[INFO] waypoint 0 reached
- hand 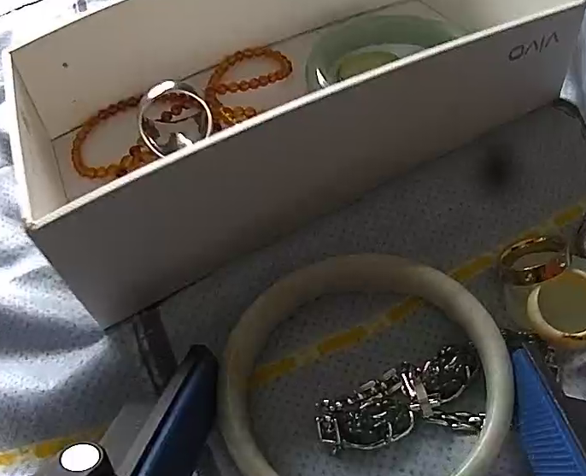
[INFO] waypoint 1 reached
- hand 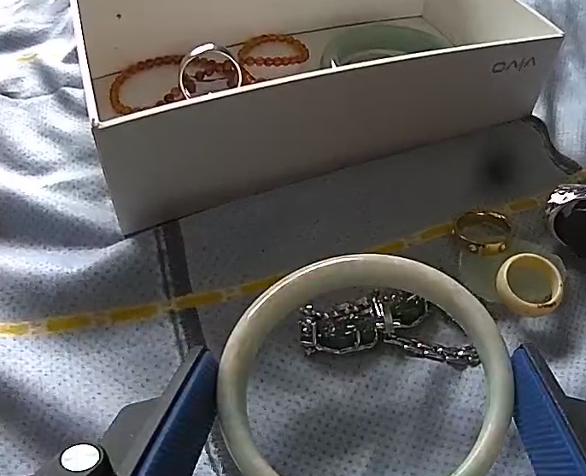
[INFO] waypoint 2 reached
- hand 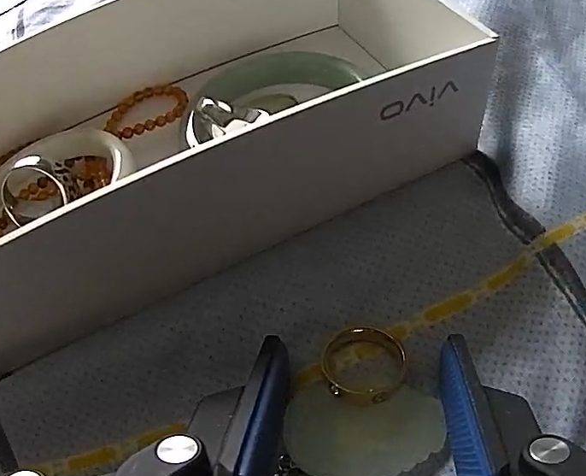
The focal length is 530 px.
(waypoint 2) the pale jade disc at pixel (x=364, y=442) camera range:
116 mm
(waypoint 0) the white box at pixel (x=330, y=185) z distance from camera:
148 mm
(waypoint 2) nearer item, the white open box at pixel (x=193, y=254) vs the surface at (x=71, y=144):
the white open box at pixel (x=193, y=254)
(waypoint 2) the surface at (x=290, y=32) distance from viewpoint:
209 mm
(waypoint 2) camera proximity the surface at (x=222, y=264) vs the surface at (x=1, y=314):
the surface at (x=1, y=314)
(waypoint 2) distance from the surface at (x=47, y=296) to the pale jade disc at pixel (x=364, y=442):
85 mm
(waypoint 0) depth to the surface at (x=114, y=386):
128 mm
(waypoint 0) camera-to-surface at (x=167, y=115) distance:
180 mm
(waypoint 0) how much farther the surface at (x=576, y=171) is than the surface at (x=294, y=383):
30 mm
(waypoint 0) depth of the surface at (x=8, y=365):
135 mm
